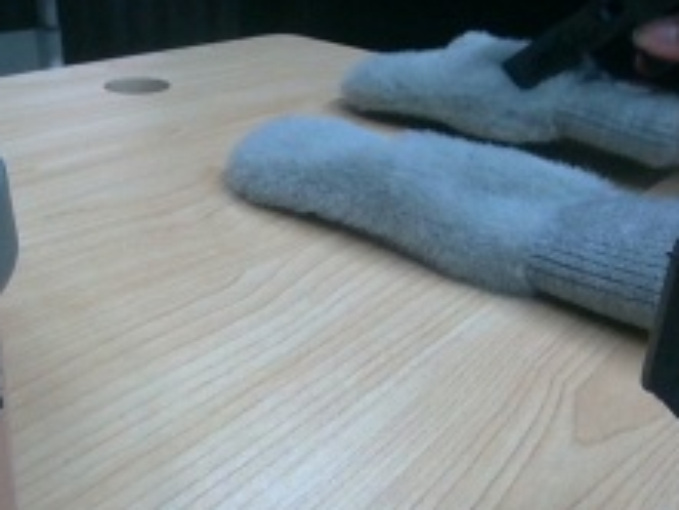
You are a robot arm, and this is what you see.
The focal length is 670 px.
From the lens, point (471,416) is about 20.2 cm away.
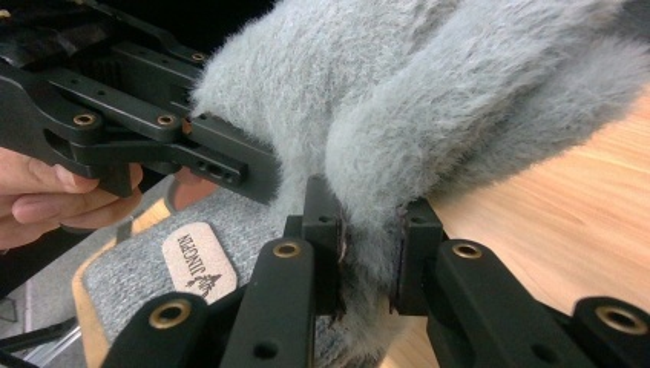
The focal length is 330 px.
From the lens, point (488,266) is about 6.5 cm away.
